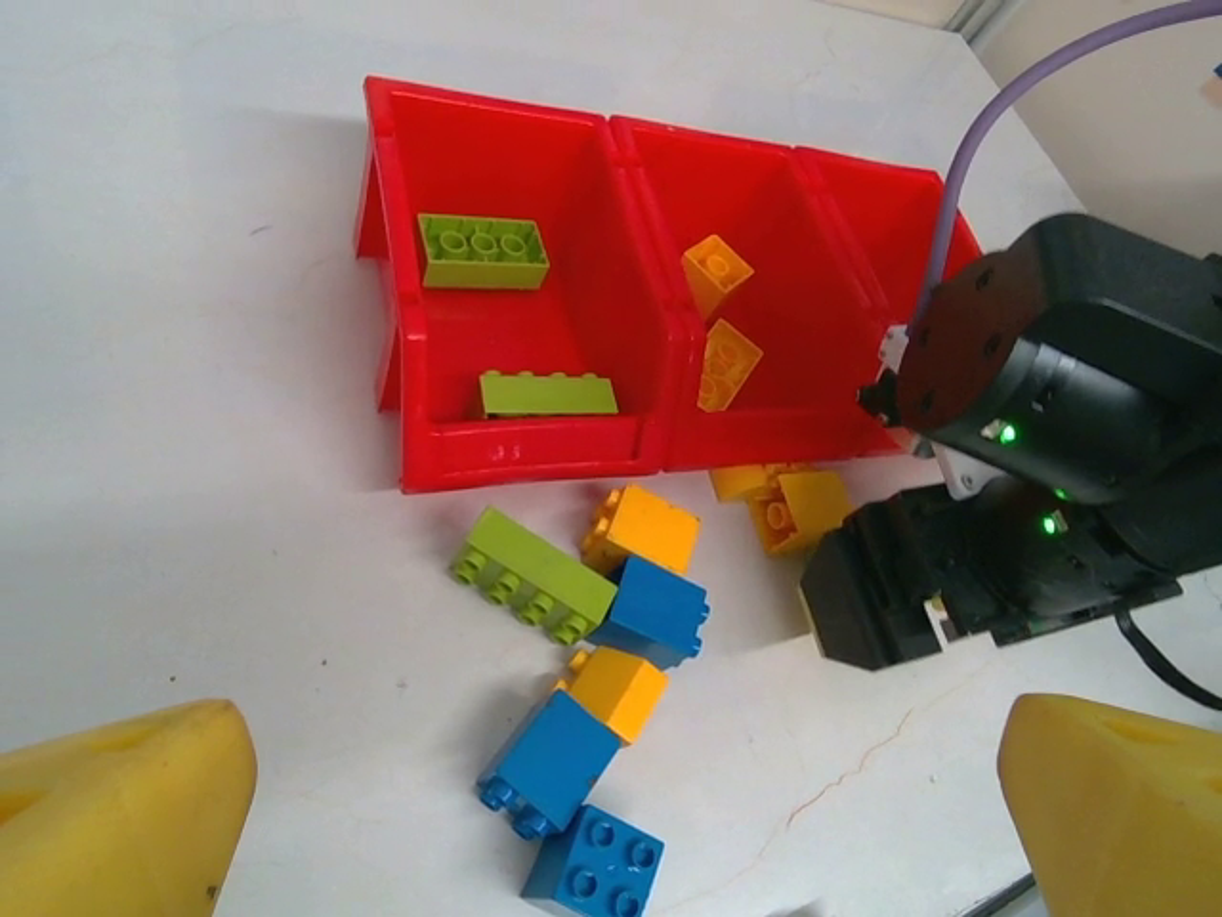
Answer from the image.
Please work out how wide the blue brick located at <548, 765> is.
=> Just about 46 millimeters.
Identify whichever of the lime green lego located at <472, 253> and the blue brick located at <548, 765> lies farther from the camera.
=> The lime green lego sits farther back.
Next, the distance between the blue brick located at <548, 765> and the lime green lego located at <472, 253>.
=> Roughly 243 millimeters.
